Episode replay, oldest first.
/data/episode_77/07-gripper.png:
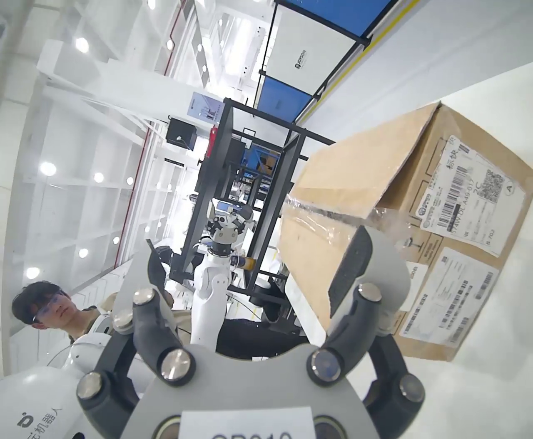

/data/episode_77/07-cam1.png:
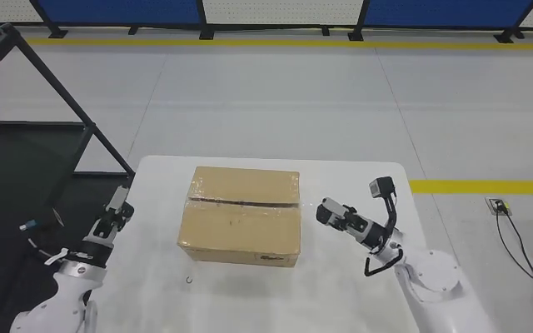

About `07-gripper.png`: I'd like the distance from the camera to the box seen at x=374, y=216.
Roughly 0.197 m from the viewpoint.
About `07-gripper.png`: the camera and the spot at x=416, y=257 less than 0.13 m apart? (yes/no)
no
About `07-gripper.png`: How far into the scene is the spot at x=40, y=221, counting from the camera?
3.109 m from the camera.
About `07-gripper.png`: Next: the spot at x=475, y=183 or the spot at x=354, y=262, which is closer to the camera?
The nearer one is the spot at x=354, y=262.
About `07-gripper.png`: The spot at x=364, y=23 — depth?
The depth is 1.938 m.
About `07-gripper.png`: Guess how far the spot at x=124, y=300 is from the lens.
It's about 0.079 m away.
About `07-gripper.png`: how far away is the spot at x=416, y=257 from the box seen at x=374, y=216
Around 0.052 m.
